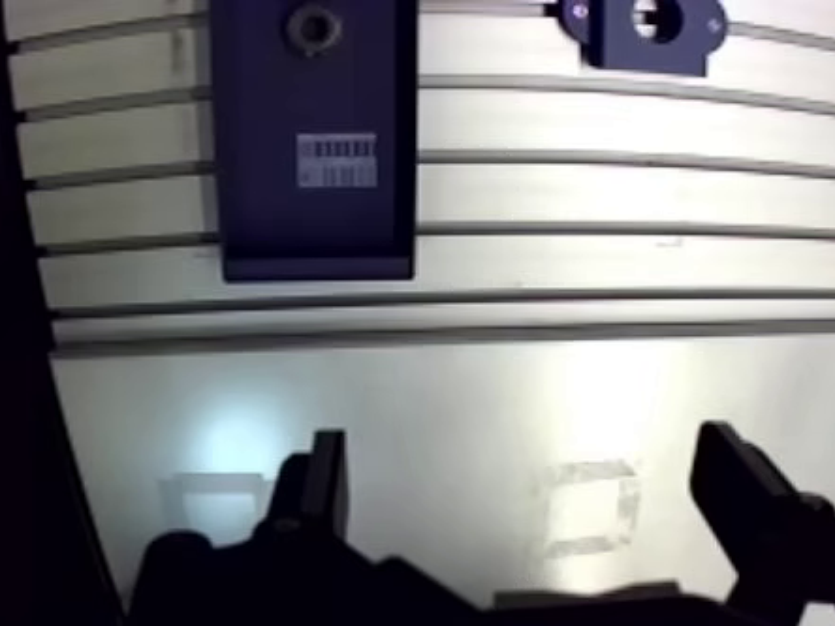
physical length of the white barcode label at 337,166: 2.0 inches.
